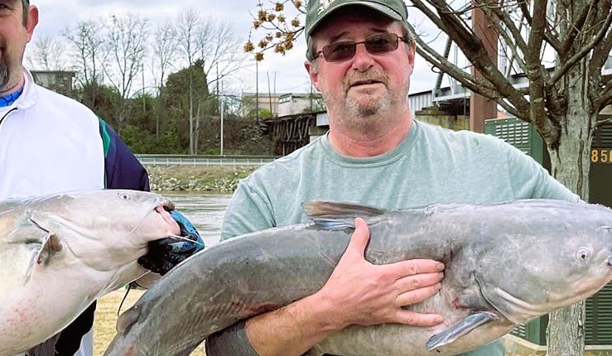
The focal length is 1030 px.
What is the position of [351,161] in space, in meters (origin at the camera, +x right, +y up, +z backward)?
(0.12, 0.04, -2.86)

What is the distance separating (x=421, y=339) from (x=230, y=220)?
66cm

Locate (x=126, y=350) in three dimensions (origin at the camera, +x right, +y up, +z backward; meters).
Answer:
(-0.44, -0.42, -2.49)

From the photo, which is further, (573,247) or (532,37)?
(532,37)

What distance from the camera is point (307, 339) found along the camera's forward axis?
2526 millimetres

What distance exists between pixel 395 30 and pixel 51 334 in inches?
47.8

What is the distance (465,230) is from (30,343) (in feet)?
3.60

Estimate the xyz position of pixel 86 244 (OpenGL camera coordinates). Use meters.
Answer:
(-0.51, -0.16, -2.37)

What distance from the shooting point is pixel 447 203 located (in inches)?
105

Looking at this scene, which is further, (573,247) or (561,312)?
(561,312)

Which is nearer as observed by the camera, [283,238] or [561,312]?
[283,238]

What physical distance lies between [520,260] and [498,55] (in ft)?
30.3

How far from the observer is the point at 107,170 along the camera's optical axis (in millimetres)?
2844

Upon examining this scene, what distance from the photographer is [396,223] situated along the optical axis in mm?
2616

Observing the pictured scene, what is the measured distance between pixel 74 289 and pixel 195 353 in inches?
355

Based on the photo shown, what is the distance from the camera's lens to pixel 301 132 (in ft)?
203

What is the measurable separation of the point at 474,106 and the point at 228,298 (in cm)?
923

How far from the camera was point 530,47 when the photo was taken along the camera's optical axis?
27.3 ft

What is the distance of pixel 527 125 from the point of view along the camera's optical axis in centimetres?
1059

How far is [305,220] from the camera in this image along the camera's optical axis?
2.78 m

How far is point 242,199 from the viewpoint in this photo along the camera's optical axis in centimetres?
289
